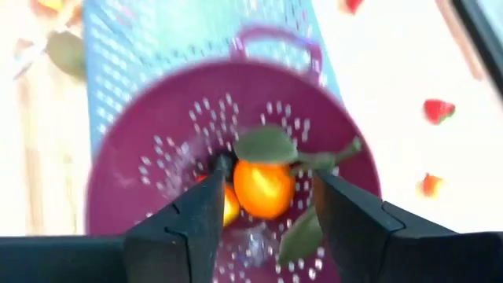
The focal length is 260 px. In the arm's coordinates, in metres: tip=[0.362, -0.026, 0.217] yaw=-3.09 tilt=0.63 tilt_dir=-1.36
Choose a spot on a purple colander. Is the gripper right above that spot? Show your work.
Purple colander: at (152, 165)
Where the gripper would land: (277, 191)
Offset right in the image ≈ -0.080 m
Offset up in the image ≈ 0.017 m
Image right, in the arm's axes = (cos(yaw), sin(yaw)) = (cos(-3.09), sin(-3.09)) = (-0.999, -0.052)
Image up, in the arm's axes = (-sin(yaw), cos(yaw)) = (0.052, -0.999)
Move = offset right × image right + offset up × image up = -0.080 × (-0.999, -0.052) + 0.017 × (0.052, -0.999) = (0.081, -0.013) m
Target = tip + move = (0.362, -0.026) + (0.081, -0.013) = (0.443, -0.039) m
Distance to move = √(0.081² + (-0.013)²) = 0.082 m
Lined up (within 0.02 m)? 0.082 ≥ 0.02, so no
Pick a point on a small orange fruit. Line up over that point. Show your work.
Small orange fruit: at (264, 181)
Where the gripper would land: (277, 191)
Offset right in the image ≈ -0.008 m
Offset up in the image ≈ 0.005 m
Image right, in the arm's axes = (cos(yaw), sin(yaw)) = (cos(-3.09), sin(-3.09)) = (-0.999, -0.052)
Image up, in the arm's axes = (-sin(yaw), cos(yaw)) = (0.052, -0.999)
Move = offset right × image right + offset up × image up = -0.008 × (-0.999, -0.052) + 0.005 × (0.052, -0.999) = (0.008, -0.005) m
Target = tip + move = (0.362, -0.026) + (0.008, -0.005) = (0.370, -0.031) m
Distance to move = √(0.008² + (-0.005)²) = 0.009 m
Lined up before moving (within 0.02 m)? 0.009 < 0.02, so yes
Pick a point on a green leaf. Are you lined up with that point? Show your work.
Green leaf: at (264, 145)
Where the gripper would land: (277, 191)
Offset right in the image ≈ -0.008 m
Offset up in the image ≈ 0.028 m
Image right, in the arm's axes = (cos(yaw), sin(yaw)) = (cos(-3.09), sin(-3.09)) = (-0.999, -0.052)
Image up, in the arm's axes = (-sin(yaw), cos(yaw)) = (0.052, -0.999)
Move = offset right × image right + offset up × image up = -0.008 × (-0.999, -0.052) + 0.028 × (0.052, -0.999) = (0.009, -0.028) m
Target = tip + move = (0.362, -0.026) + (0.009, -0.028) = (0.371, -0.054) m
Distance to move = √(0.009² + (-0.028)²) = 0.029 m
Lined up (within 0.02 m)? 0.029 ≥ 0.02, so no
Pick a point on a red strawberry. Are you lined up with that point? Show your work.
Red strawberry: at (438, 109)
Where the gripper would land: (277, 191)
Offset right in the image ≈ 0.201 m
Offset up in the image ≈ 0.108 m
Image right, in the arm's axes = (cos(yaw), sin(yaw)) = (cos(-3.09), sin(-3.09)) = (-0.999, -0.052)
Image up, in the arm's axes = (-sin(yaw), cos(yaw)) = (0.052, -0.999)
Move = offset right × image right + offset up × image up = 0.201 × (-0.999, -0.052) + 0.108 × (0.052, -0.999) = (-0.195, -0.118) m
Target = tip + move = (0.362, -0.026) + (-0.195, -0.118) = (0.167, -0.144) m
Distance to move = √((-0.195)² + (-0.118)²) = 0.228 m
Lined up (within 0.02 m)? 0.228 ≥ 0.02, so no
